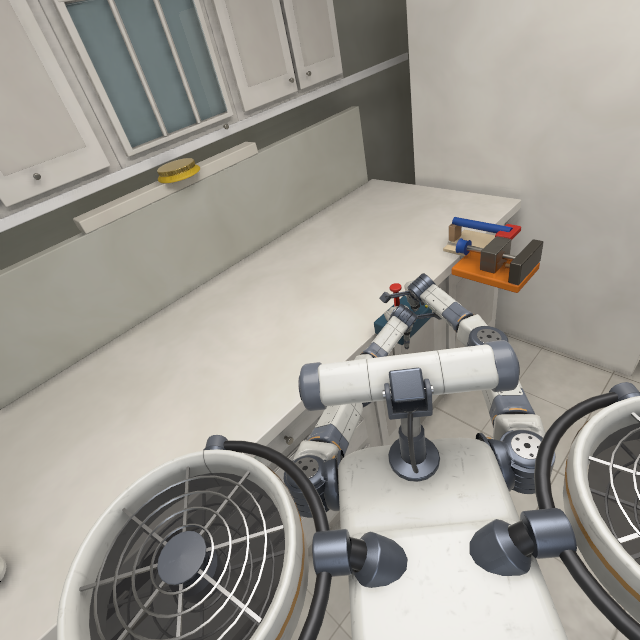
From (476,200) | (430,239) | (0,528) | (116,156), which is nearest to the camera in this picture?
(0,528)

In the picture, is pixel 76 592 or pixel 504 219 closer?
pixel 76 592

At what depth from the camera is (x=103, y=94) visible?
57.92 inches

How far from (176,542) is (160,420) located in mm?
861

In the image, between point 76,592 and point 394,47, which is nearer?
point 76,592

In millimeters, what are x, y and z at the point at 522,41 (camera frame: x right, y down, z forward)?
(819, -1126, 1634)

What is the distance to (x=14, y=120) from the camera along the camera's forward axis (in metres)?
1.320

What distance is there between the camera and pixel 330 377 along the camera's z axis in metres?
0.577

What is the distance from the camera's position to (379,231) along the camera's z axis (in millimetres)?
1974

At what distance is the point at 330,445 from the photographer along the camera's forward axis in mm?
748

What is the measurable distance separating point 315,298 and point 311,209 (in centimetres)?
79.5

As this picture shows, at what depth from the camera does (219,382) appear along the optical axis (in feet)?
4.494

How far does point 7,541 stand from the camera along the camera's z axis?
41.74 inches

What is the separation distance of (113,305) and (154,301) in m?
0.169

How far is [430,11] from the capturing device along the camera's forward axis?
1.808 meters

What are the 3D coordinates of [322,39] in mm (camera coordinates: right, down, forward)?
(13, -1416, 2041)

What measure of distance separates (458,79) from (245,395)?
5.680 ft

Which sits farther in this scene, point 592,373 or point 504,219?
point 592,373

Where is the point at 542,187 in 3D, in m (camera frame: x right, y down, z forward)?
(1.044, -0.622, 1.896)

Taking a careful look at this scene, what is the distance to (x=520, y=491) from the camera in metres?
0.673

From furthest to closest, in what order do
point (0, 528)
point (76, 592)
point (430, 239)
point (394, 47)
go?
point (394, 47) > point (430, 239) > point (0, 528) > point (76, 592)

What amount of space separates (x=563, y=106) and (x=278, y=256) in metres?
1.368

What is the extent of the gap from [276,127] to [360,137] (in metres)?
0.500
